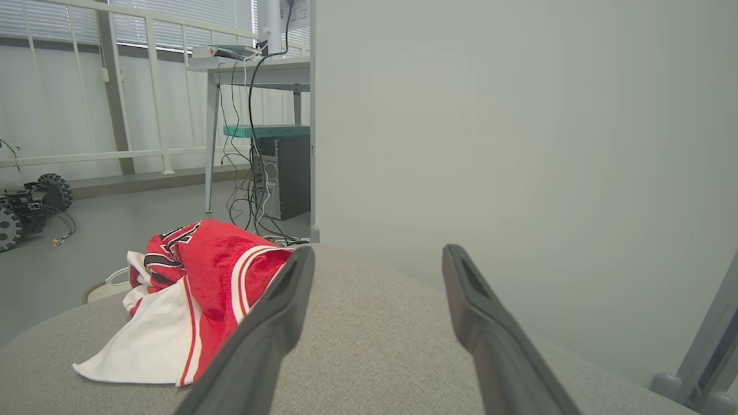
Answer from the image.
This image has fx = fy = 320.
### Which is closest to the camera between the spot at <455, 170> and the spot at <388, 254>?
spot at <455, 170>

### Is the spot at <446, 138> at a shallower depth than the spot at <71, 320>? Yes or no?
no

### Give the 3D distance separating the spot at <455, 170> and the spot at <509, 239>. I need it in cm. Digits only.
18.5

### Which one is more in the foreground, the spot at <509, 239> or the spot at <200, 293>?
spot at <200, 293>

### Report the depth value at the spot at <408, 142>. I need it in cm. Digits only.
75.9

